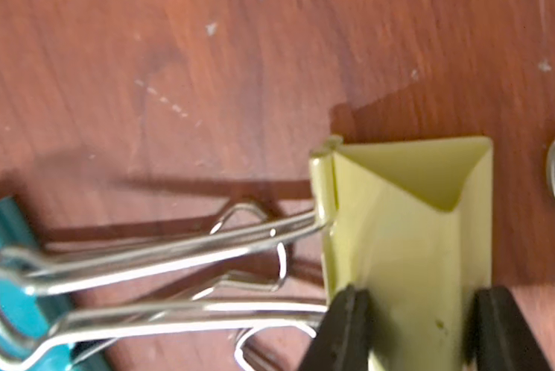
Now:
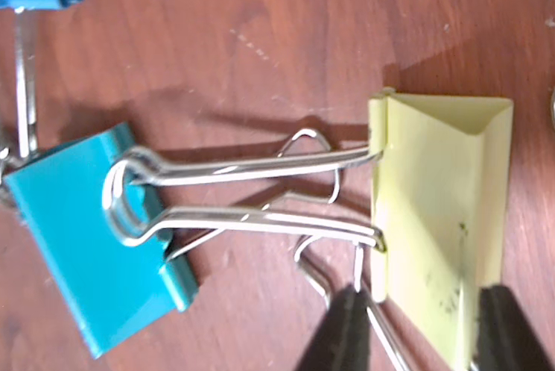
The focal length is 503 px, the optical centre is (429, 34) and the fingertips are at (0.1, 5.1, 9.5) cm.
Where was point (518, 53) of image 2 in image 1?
[504, 104]
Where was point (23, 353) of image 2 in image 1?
out of view
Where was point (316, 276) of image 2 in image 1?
[264, 368]
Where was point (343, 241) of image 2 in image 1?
[294, 327]
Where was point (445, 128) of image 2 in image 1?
[412, 201]
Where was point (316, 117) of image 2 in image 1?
[253, 185]
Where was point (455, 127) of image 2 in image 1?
[425, 201]
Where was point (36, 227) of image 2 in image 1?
out of view
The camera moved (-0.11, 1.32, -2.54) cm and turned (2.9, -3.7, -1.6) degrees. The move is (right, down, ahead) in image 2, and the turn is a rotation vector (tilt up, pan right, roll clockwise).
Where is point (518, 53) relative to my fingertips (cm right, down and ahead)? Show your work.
Match in image 1: (504, 104)
Lens distortion: small
Corrected for the turn = (504, 104) rotated by (-2.9, 3.7, 1.6) degrees = (536, 134)
Shift in y = 134 - 53 = 81 px
Pixels from centre = 134 - 34 = 100 px
Depth = (focal length × move down - pixels from centre × move ahead) / shift = (503 × 1.32 - 100 × (-2.54)) / 81 = (663.96 - (-254)) / 81 = 917.96 / 81 = 11.3 cm
Right of the camera = (x - centre x) × depth / focal length = (518 - 429) × 11.3 / 503 = 2.0 cm
Down from the camera = (y - centre y) × depth / focal length = (53 - 34) × 11.3 / 503 = 0.4 cm
From the fingertips = (right, down, depth) - fingertips = (2.0, 0.4, 11.3) - (0.1, 5.1, 9.5) = (1.9, -4.7, 1.8) cm
Would closing now pinch that exact spot? no
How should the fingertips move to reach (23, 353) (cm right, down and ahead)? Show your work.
Match in image 1: out of view, so can't triangulate
Depth ≈ 15.9 cm
Right of the camera ≈ -12.9 cm
Down from the camera ≈ 9.4 cm
From the fingertips = (right, down, depth) - fingertips = (-12.9, 9.4, 15.9) - (0.1, 5.1, 9.5) = (-13.0, 4.3, 6.4) cm
Would closing now pinch that exact spot? no
